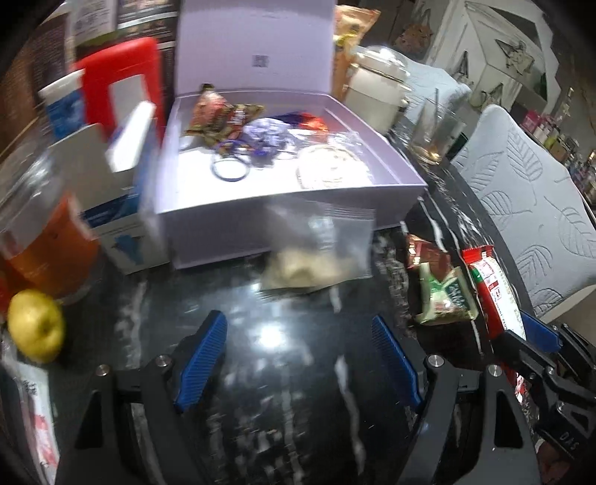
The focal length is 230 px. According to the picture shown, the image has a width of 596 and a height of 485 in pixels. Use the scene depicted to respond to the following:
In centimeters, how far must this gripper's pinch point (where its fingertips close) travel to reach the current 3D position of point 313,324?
2.9

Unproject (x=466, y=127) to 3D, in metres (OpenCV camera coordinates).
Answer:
(0.419, -0.309, 0.383)

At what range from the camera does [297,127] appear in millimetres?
251

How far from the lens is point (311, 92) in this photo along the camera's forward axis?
27.7 cm

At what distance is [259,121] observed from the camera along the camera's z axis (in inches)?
9.09

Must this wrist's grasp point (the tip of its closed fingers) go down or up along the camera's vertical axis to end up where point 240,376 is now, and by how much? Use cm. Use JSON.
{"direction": "down", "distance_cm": 4.2}

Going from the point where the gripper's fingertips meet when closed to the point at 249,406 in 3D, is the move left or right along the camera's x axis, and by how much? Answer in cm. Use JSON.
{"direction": "left", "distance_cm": 2.9}

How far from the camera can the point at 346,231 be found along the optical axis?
14.7 centimetres

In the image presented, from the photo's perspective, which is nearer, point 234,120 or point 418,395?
point 418,395

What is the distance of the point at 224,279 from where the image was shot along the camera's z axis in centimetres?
15.9

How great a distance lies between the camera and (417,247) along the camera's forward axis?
0.20m

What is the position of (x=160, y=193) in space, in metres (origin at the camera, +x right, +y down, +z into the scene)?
(-0.084, -0.036, 0.119)

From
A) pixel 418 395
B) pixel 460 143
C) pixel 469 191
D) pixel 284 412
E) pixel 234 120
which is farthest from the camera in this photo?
pixel 460 143

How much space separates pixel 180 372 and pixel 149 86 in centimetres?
23.0

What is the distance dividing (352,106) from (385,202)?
0.23 meters

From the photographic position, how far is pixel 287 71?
245mm

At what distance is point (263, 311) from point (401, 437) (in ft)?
0.46

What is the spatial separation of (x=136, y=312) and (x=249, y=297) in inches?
3.38

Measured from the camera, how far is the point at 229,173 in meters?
0.22

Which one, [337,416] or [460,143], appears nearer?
[337,416]

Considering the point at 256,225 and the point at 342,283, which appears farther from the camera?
the point at 342,283

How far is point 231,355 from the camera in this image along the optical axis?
13.1 cm

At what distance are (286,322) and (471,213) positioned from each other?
34.5cm

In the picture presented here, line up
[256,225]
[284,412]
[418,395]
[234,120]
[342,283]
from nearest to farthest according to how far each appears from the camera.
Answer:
1. [418,395]
2. [284,412]
3. [256,225]
4. [342,283]
5. [234,120]

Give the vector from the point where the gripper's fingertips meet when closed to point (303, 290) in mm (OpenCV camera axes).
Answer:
(5, -7, 37)

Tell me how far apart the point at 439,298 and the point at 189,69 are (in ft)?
1.23

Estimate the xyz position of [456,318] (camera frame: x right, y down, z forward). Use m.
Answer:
(0.140, 0.057, 0.160)
